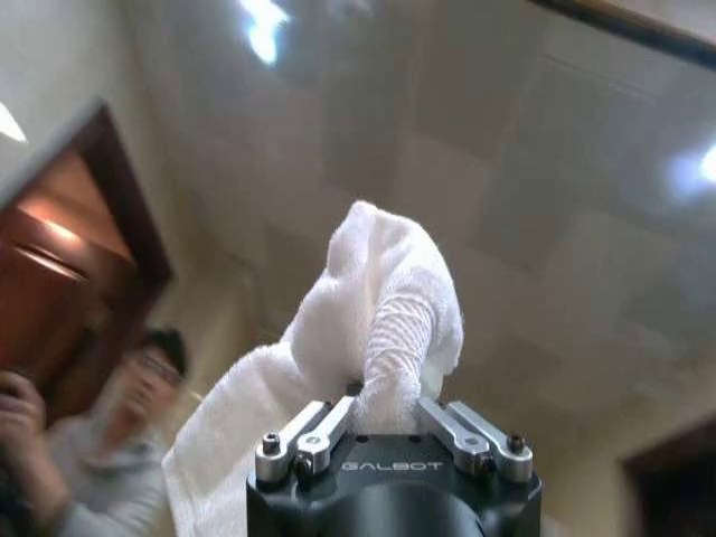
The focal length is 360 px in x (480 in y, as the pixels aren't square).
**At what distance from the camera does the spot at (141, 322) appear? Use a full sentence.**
The spot at (141, 322) is at a depth of 5.1 ft.

